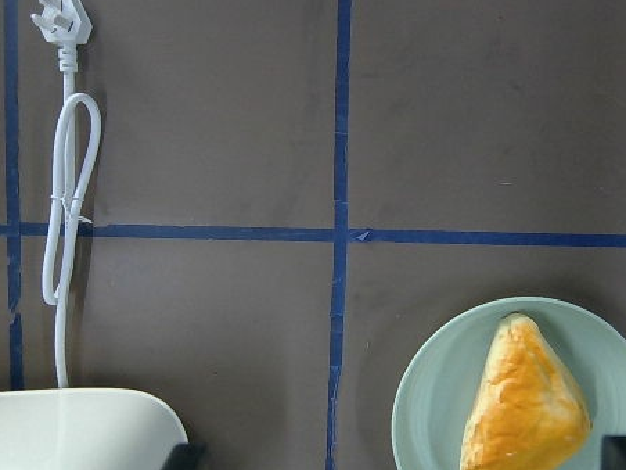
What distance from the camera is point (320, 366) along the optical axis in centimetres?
49.9

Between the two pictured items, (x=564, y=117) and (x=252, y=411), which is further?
(x=252, y=411)

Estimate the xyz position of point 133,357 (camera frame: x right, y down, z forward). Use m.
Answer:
(-0.137, 0.093, 0.506)

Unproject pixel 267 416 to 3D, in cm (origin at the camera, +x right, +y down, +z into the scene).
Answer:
(-3.5, 14.1, 50.7)

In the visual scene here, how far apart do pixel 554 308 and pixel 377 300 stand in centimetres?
13.2

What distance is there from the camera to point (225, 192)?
1.589ft

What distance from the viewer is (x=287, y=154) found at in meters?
0.478

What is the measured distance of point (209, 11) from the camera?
467mm

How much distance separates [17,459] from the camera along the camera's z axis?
39.5cm

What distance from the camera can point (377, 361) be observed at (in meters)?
0.496

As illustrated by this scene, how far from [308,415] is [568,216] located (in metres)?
0.252

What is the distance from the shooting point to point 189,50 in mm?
471

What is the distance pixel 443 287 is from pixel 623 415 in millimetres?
169

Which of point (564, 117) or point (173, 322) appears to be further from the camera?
point (173, 322)

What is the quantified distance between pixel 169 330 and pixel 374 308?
0.518ft

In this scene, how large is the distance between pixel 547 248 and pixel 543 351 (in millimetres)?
79

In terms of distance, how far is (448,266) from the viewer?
0.484 m

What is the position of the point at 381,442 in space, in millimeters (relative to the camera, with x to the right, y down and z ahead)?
(54, 163, 505)

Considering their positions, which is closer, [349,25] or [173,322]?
[349,25]

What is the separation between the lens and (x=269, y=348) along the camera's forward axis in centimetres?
49.9

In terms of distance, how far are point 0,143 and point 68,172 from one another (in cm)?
6.0
